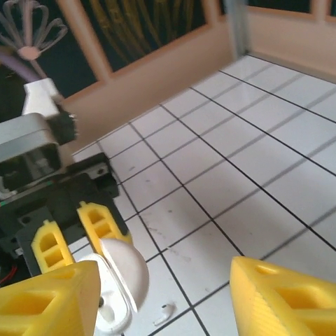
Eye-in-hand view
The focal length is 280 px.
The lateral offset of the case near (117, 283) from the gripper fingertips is 2.5 cm left.
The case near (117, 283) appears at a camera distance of 15.5 cm.
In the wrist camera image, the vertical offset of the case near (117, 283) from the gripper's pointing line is 5.4 cm down.
